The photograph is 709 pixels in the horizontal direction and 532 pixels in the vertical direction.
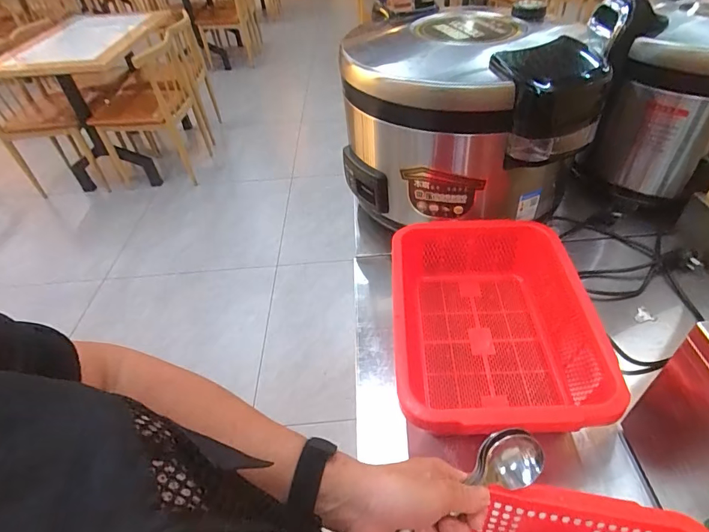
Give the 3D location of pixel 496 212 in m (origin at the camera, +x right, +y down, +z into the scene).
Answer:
(0.260, -0.097, 0.730)

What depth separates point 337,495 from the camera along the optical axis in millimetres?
316

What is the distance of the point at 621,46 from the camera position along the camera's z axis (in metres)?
0.67

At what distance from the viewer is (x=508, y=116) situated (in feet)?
1.84

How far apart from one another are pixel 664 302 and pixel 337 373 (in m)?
1.08

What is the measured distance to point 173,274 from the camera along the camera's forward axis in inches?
80.21

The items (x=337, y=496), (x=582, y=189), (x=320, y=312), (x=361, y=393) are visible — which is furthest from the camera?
(x=320, y=312)

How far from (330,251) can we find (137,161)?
1429 millimetres

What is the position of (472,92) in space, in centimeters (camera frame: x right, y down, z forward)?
(16.1, -23.6, 54.5)

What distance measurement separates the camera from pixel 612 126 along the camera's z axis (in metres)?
0.77

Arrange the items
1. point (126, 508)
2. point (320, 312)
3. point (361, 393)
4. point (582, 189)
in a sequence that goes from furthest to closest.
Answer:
1. point (320, 312)
2. point (582, 189)
3. point (361, 393)
4. point (126, 508)

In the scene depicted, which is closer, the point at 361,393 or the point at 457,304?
the point at 361,393

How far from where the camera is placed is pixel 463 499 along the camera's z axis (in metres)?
0.33

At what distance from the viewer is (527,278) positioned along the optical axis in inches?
26.12

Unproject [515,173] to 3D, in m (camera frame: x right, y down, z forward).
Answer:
(0.267, -0.153, 0.655)

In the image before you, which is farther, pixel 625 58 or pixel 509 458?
pixel 625 58

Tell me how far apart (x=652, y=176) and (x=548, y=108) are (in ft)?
1.36

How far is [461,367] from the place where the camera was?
575mm

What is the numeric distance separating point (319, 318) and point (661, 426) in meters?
1.37

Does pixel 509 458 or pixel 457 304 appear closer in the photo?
pixel 509 458

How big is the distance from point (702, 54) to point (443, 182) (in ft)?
1.55

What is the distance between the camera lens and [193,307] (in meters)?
1.89

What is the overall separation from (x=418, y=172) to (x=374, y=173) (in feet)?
0.30
